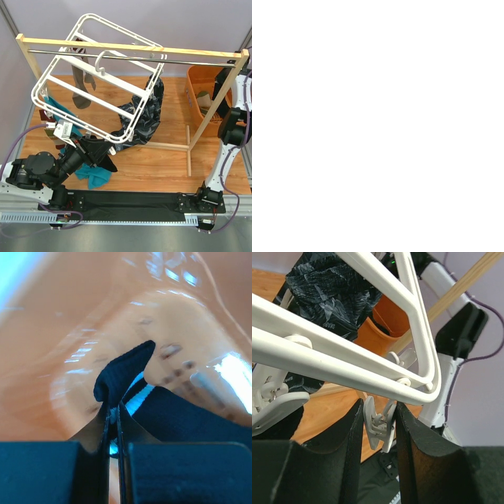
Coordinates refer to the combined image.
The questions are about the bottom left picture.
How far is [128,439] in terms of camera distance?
76 millimetres

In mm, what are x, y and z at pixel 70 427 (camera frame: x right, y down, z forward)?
(-83, 74, 300)

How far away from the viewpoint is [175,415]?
24.5cm

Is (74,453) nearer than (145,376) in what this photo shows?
Yes

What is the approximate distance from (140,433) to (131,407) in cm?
16.4

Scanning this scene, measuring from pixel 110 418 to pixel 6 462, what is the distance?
2.86 inches

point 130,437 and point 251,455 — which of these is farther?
point 130,437

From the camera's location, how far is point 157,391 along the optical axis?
0.260m

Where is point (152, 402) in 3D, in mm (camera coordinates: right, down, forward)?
(32, 31, 254)

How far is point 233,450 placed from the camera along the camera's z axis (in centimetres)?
3.4

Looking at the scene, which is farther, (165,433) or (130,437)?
(165,433)

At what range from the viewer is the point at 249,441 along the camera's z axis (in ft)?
0.736

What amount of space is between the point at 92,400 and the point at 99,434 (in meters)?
0.209

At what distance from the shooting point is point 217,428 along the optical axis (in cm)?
23.5

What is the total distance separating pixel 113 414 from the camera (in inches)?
4.29

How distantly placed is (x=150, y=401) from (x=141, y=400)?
0.41 inches

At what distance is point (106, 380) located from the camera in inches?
5.36
